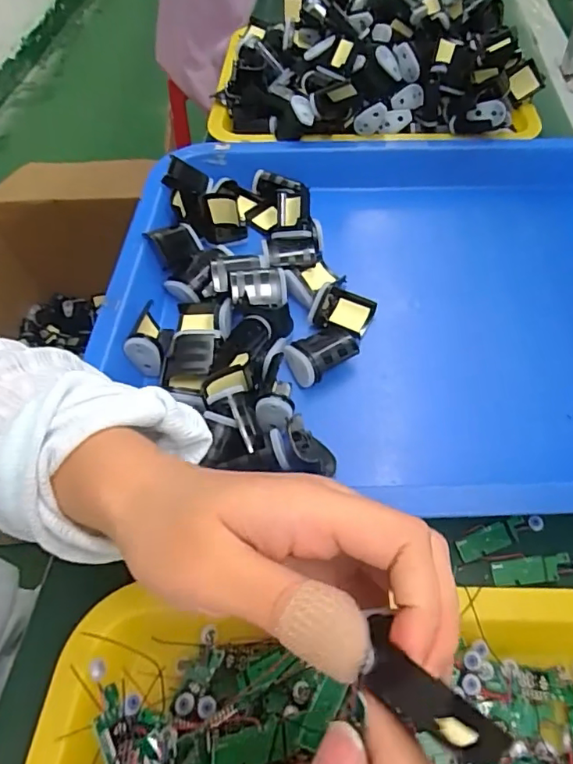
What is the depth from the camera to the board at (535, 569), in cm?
28.5
